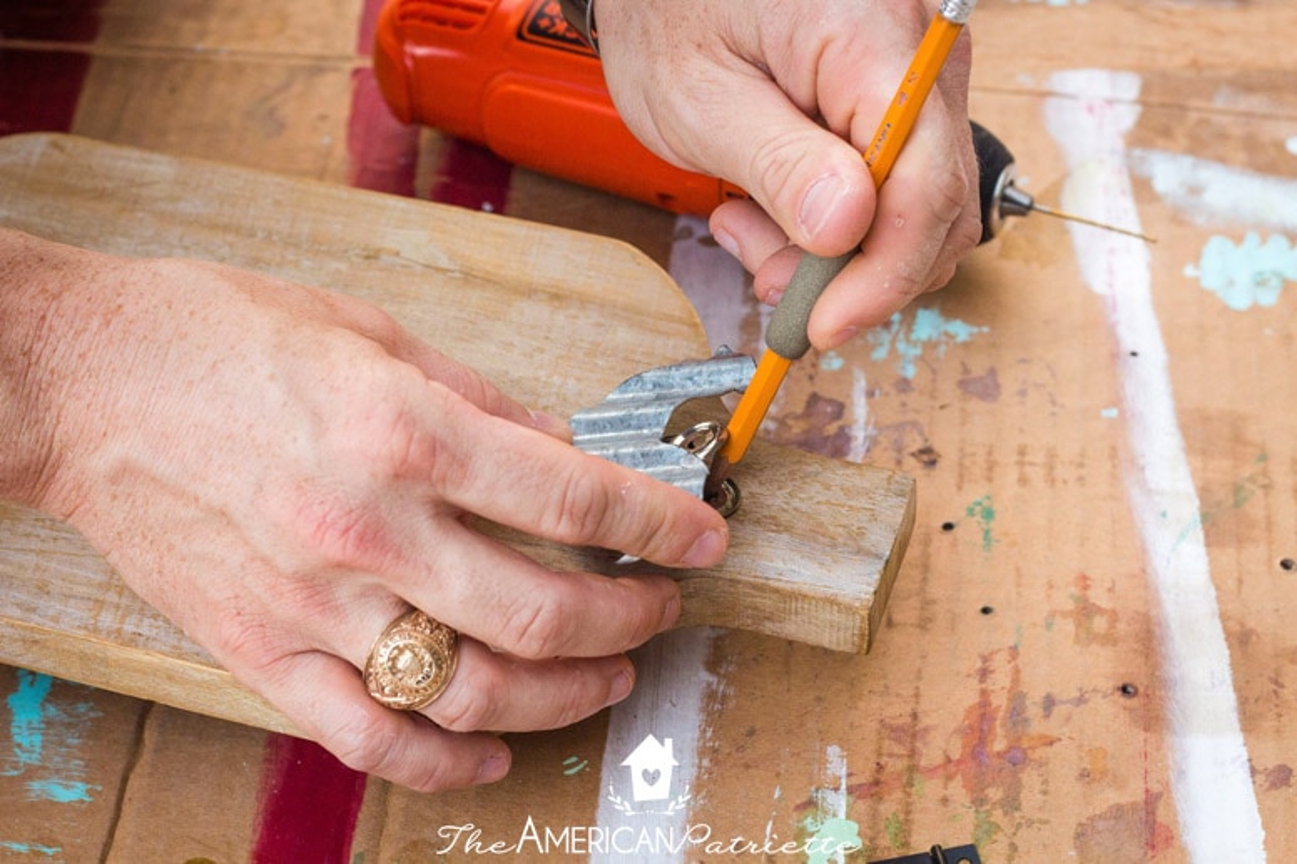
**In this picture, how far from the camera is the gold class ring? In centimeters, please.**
45 cm.

